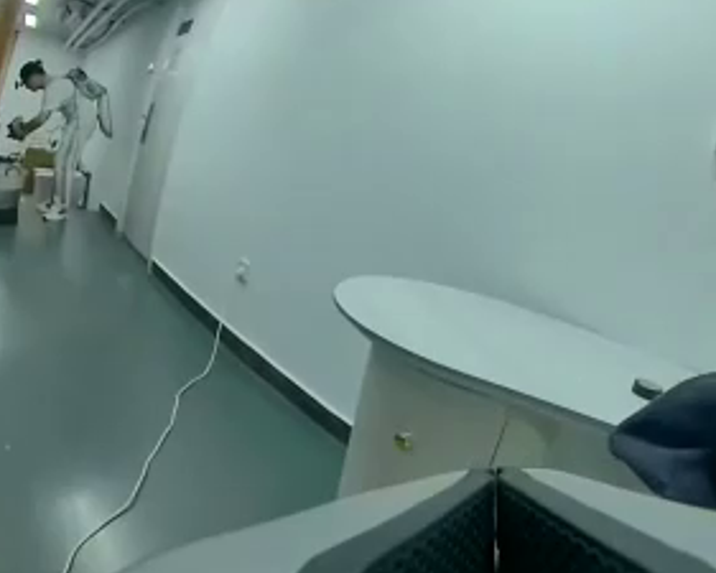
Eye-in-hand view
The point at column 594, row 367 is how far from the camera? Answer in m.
About 0.552 metres.
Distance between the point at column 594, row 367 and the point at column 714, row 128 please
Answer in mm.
It's about 702 millimetres.
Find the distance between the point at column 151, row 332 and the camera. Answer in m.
Its depth is about 1.980 metres.
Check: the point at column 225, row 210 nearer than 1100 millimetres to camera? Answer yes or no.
no
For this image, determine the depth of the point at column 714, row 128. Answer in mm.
Maybe 622 millimetres.
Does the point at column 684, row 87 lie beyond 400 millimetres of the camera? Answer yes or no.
yes
